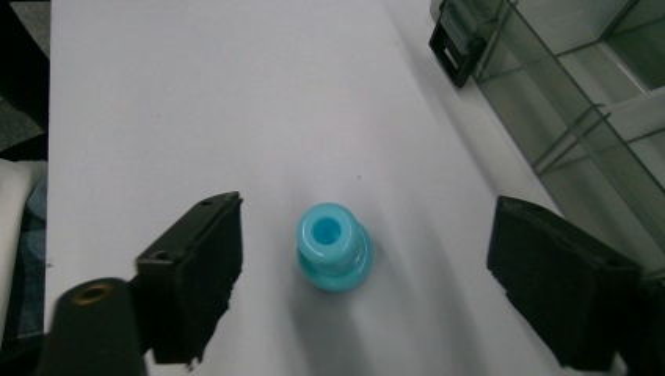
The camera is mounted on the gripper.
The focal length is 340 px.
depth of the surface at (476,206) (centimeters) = 13.1
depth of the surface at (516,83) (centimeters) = 12.2
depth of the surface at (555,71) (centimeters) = 10.4
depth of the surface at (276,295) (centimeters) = 12.4
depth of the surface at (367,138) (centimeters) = 14.6
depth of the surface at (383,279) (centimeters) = 12.3
